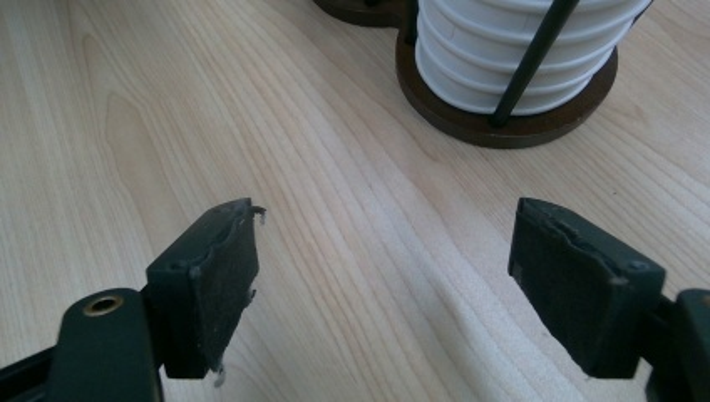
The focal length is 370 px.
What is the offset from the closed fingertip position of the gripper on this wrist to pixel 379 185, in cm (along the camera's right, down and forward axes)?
(0.3, -1.4, 6.3)

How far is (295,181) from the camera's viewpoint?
0.180 meters

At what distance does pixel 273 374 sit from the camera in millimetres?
148

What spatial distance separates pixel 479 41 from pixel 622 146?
0.093 meters

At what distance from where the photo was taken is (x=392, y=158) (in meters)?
0.180

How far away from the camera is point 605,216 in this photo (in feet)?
0.518

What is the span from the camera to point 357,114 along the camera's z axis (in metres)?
0.192

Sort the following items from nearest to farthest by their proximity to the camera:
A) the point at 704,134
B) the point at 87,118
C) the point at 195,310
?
the point at 195,310 → the point at 704,134 → the point at 87,118

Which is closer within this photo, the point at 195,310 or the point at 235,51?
the point at 195,310

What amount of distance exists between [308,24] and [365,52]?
4.3 centimetres

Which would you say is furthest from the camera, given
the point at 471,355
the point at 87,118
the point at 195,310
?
the point at 87,118

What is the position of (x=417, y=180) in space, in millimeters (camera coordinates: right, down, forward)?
(30, -10, 174)

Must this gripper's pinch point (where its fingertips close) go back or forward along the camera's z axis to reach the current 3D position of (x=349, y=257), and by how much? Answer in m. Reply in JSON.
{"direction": "forward", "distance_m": 0.051}

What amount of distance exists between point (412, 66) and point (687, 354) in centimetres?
16.2

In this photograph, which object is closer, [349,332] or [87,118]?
[349,332]

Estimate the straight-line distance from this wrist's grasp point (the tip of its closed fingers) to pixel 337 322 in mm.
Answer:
62

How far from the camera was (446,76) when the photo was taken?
0.531 feet

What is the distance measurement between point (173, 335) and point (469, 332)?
0.117 metres

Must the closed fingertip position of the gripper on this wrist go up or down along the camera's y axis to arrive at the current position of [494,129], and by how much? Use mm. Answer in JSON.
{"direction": "up", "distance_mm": 39}

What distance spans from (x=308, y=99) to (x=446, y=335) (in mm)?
136

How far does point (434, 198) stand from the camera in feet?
0.555

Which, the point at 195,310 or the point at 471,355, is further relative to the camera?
the point at 471,355

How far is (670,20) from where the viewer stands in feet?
0.635

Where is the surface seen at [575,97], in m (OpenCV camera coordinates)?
(0.102, -0.047, 0.167)

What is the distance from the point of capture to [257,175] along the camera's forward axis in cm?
18.4

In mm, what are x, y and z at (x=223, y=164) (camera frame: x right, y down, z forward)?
(-68, -19, 189)

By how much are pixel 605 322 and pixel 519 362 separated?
0.284ft
